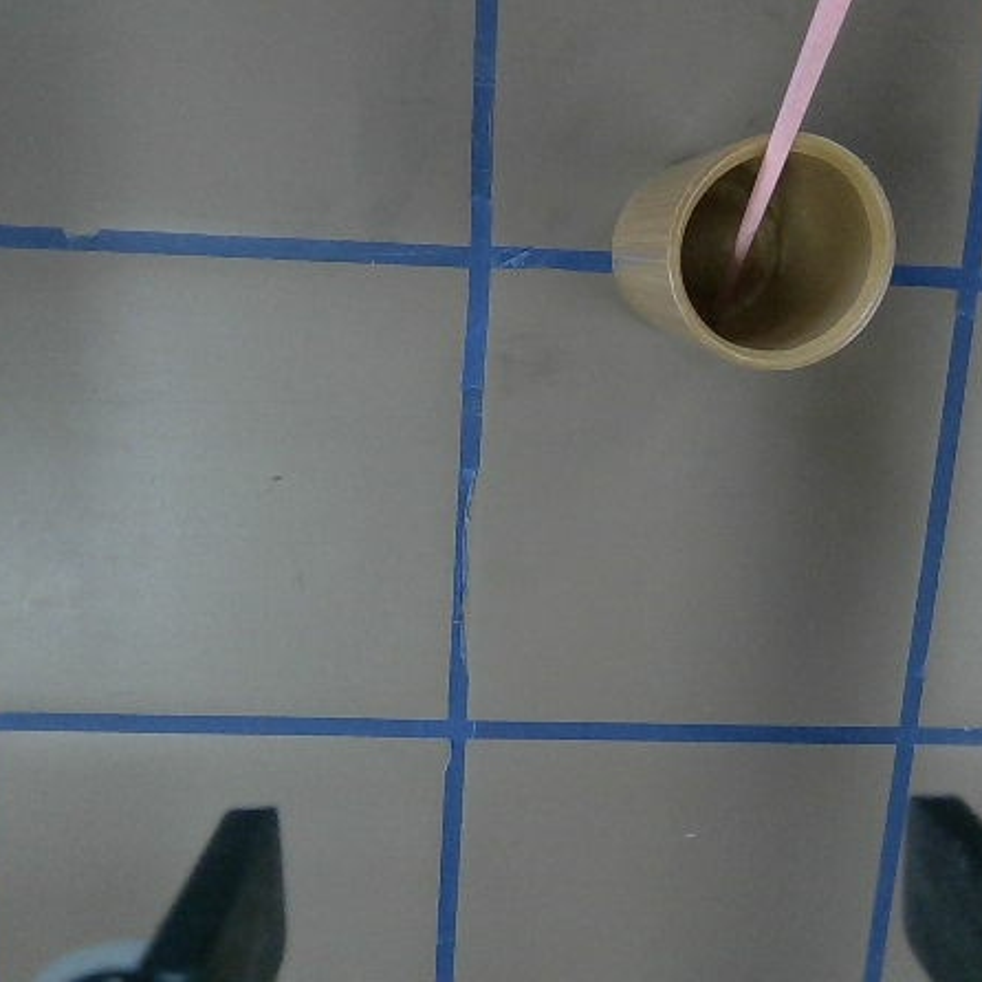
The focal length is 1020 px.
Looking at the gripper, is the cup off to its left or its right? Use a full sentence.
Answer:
The lateral correction needed for the cup is to the right.
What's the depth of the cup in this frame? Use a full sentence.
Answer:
The distance between the lens and the cup is 0.422 meters.
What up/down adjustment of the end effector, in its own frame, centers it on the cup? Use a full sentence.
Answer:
In tool coordinates, the vertical delta from the gripper's pointing axis to the cup is 0.103 meters up.
